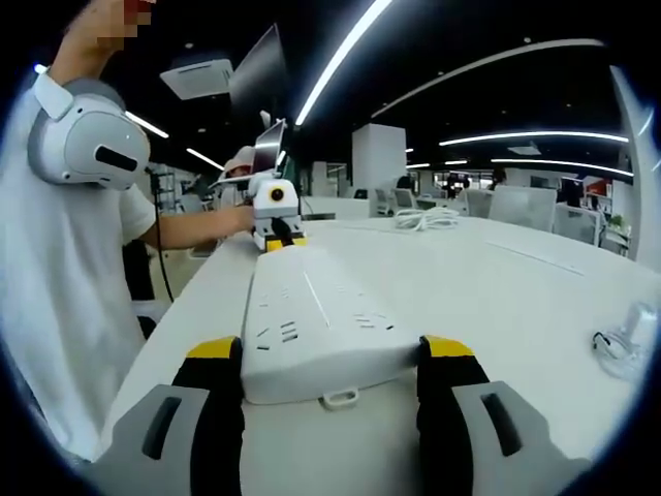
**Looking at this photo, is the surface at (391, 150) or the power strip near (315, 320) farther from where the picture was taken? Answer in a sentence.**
Of the surface at (391, 150) and the power strip near (315, 320), the one with the larger depth is the surface at (391, 150).

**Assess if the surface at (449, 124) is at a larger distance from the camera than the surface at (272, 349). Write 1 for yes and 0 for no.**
1

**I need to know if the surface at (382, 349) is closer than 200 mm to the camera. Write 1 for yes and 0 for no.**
1

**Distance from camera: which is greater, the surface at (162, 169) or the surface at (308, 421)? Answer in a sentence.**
When the surface at (162, 169) and the surface at (308, 421) are compared by camera distance, the farther is the surface at (162, 169).

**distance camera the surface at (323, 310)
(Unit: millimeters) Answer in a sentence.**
In this image, the depth of the surface at (323, 310) is roughly 126 mm.

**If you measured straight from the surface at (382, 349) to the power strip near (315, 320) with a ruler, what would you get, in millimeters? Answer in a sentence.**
From the surface at (382, 349) to the power strip near (315, 320) it is 40 mm.

